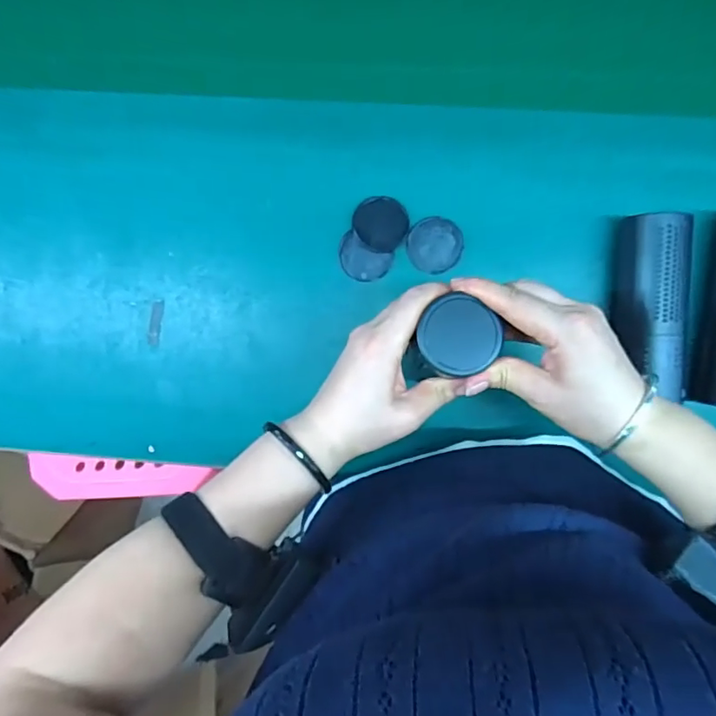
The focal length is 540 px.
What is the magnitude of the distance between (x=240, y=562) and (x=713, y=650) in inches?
9.25

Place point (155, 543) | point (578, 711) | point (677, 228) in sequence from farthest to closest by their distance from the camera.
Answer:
point (677, 228) → point (155, 543) → point (578, 711)

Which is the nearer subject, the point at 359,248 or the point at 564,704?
the point at 564,704

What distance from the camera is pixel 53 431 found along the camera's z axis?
0.56 metres

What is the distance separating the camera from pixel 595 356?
303 mm

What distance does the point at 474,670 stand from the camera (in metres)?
0.15

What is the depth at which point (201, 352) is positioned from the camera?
527mm

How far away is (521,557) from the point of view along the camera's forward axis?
0.25 meters

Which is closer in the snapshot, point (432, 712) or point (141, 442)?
point (432, 712)

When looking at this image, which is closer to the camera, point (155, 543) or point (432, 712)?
point (432, 712)

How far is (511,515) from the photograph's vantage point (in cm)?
29.4

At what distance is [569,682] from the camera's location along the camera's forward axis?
14.9 centimetres

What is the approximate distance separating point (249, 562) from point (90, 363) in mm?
321

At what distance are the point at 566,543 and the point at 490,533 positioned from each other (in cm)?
3.7

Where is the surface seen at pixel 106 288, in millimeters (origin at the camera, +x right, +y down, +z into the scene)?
(-243, -67, 536)

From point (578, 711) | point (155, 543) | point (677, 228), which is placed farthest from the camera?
point (677, 228)

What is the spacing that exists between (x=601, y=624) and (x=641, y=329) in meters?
0.34

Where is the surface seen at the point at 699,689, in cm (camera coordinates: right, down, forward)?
(9.5, 9.2, 14.6)

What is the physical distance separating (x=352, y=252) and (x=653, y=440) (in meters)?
0.30

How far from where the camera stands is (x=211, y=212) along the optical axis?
0.52 meters

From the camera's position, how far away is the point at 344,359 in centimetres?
36.0

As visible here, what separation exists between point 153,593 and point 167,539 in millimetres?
29

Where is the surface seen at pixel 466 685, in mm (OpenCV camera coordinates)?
(31, 93, 151)
